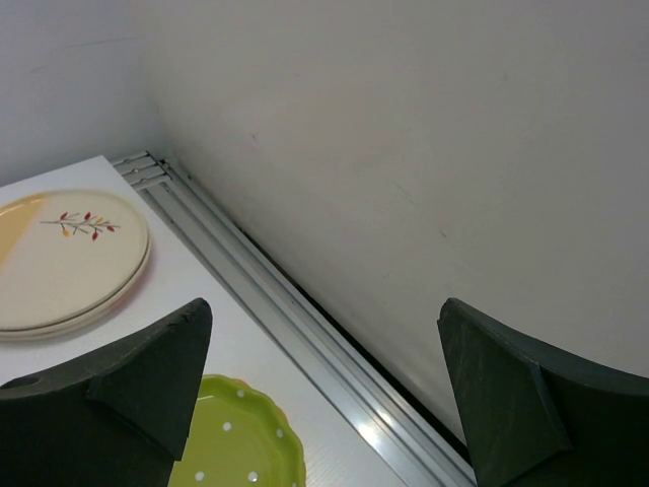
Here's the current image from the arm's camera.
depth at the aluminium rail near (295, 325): 0.460 m
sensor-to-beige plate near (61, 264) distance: 0.448 m
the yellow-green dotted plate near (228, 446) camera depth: 0.337 m
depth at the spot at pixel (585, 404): 0.064 m
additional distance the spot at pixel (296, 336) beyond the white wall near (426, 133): 0.160 m
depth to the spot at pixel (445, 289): 0.349 m
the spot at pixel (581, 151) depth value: 0.219 m
